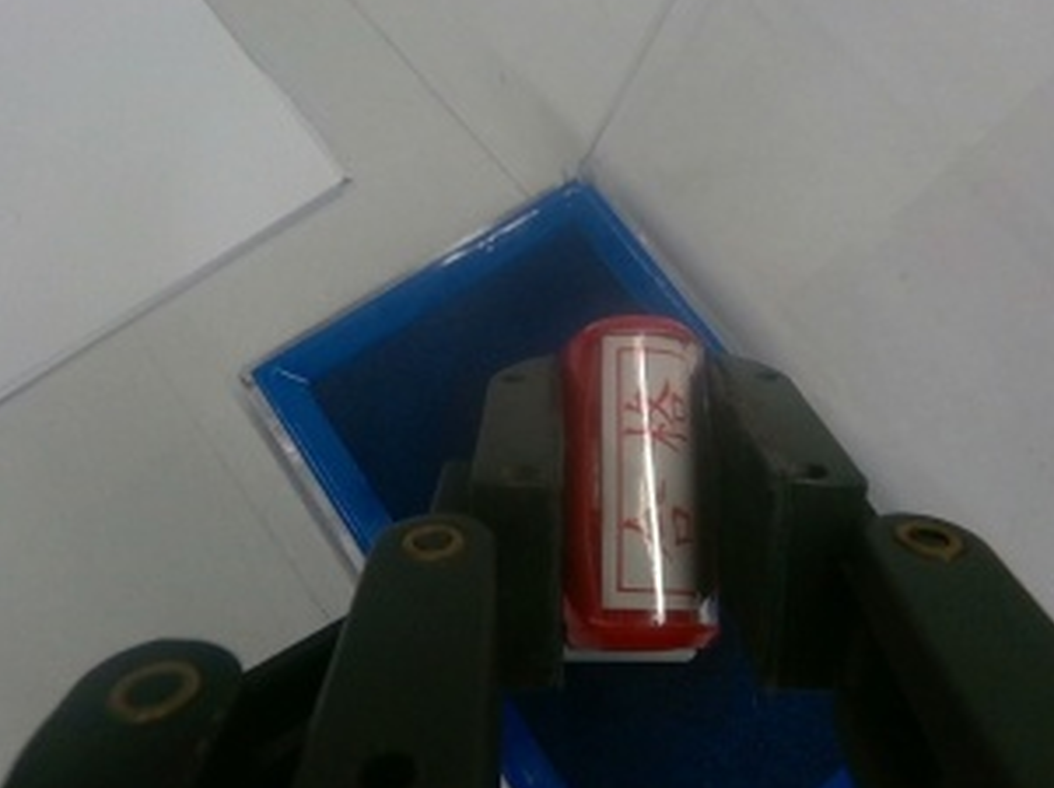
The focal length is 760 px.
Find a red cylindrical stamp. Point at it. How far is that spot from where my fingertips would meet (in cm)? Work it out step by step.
Where the fingertips would meet: pixel (626, 421), depth ≈ 11.2 cm
Red cylindrical stamp: pixel (635, 611), depth ≈ 8.9 cm
Forward = object depth - fingertip depth = 8.9 - 11.2 = -2.3 cm
Right of the fingertips ≈ -0.1 cm
Down from the fingertips ≈ 2.1 cm
Total distance = √(forward² + right² + down²) = √((-2.3)² + (-0.1)² + 2.1²) = 3.1 cm
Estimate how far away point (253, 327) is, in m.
0.17
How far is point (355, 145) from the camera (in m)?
0.19
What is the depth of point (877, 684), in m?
0.07
